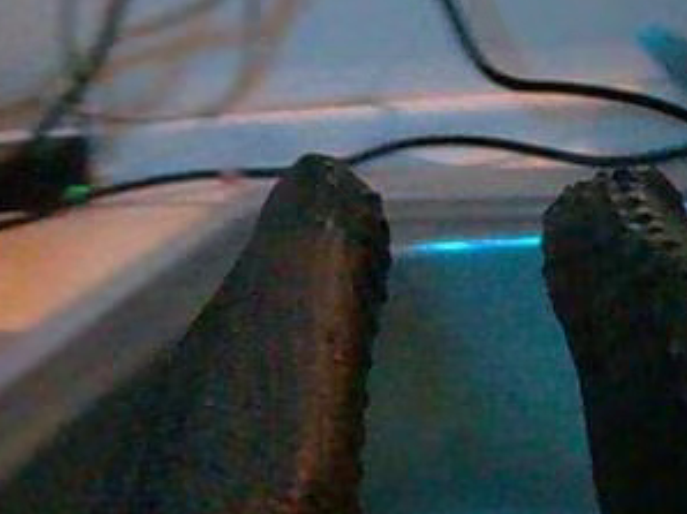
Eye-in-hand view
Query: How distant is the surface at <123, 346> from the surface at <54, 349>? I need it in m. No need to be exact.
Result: 0.03 m
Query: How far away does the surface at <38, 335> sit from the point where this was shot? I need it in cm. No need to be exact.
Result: 40 cm
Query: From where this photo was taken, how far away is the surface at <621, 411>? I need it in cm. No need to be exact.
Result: 8 cm
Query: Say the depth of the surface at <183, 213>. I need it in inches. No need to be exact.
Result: 20 in
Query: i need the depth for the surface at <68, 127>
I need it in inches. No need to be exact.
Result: 23 in
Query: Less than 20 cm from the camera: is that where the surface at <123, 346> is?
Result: no
